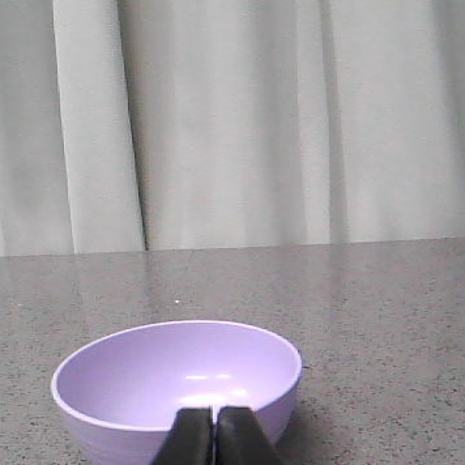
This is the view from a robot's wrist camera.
remaining TCP advance to the lavender bowl? Reply in plain English.

Moving straight along its axis, the tool tip reaches the level of the lavender bowl after 23.6 cm.

How much lateral travel brings the tool tip in line with the lavender bowl? Reply in plain English.

The lateral offset of the lavender bowl from the gripper fingertips is 5.3 cm left.

